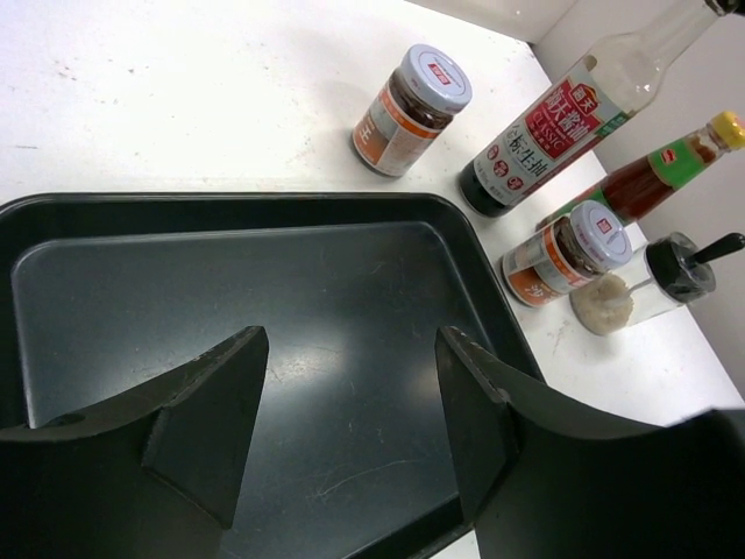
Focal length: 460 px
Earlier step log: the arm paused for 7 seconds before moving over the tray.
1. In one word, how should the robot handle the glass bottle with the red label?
Gently
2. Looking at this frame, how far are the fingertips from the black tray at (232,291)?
15.8 centimetres
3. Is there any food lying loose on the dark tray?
No
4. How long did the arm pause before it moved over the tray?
The arm paused for 7 seconds.
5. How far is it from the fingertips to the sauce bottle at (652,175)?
38.5 centimetres
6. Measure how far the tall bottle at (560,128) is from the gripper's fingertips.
31.3 centimetres
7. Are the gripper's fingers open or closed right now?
Open
